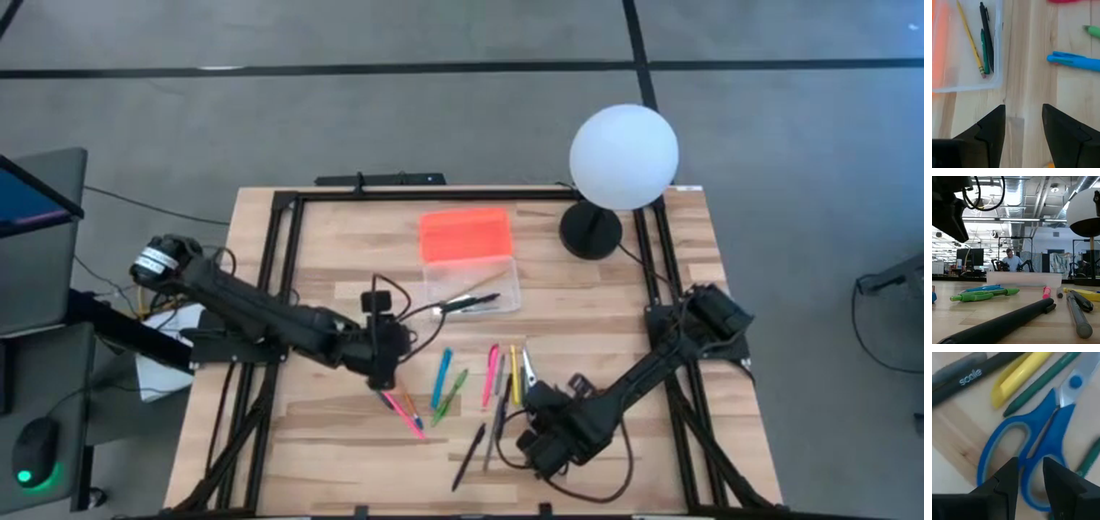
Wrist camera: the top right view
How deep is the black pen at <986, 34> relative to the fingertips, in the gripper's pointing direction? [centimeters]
18.5
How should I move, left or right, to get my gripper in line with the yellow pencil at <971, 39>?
left
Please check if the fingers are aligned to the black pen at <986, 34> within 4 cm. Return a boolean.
false
